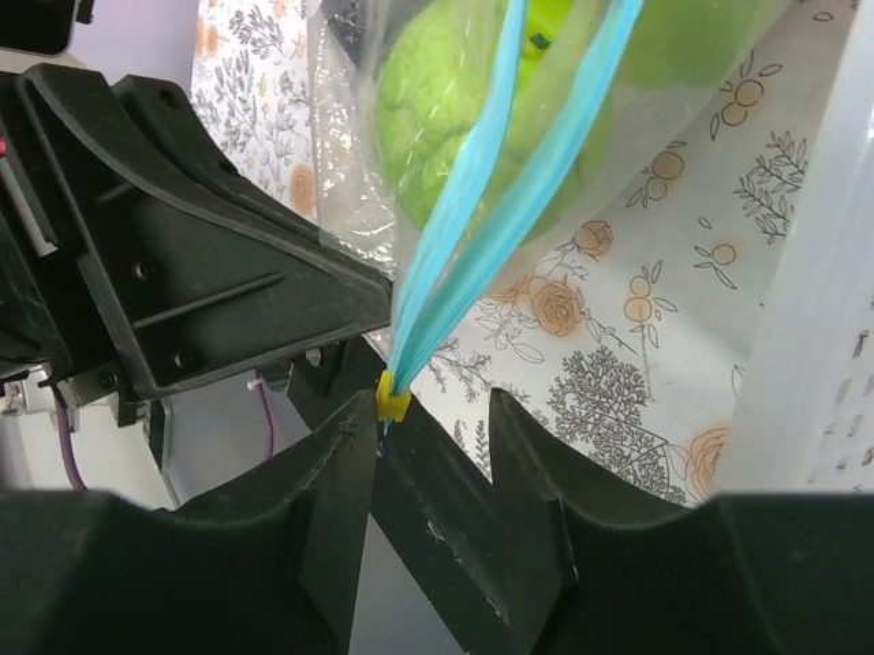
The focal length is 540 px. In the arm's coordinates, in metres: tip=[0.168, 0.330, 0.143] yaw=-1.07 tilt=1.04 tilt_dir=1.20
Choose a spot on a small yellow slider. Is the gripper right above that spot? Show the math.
Small yellow slider: pixel (392, 397)
Going straight down, the gripper lands at: (432, 402)
Offset right in the image ~ -0.003 m
Offset up in the image ~ 0.004 m
Image right, in the arm's axes = (cos(yaw), sin(yaw)) = (cos(-1.07), sin(-1.07)) = (0.480, -0.877)
Image up, in the arm's axes = (-sin(yaw), cos(yaw)) = (0.877, 0.480)
Move = offset right * image right + offset up * image up = -0.003 * (0.480, -0.877) + 0.004 * (0.877, 0.480) = (0.002, 0.005) m
Target = tip + move = (0.168, 0.330) + (0.002, 0.005) = (0.170, 0.335) m
Length of the move = sqrt(0.002**2 + 0.005**2) = 0.005 m
Lined up (within 0.02 m)? 0.005 < 0.02, so yes
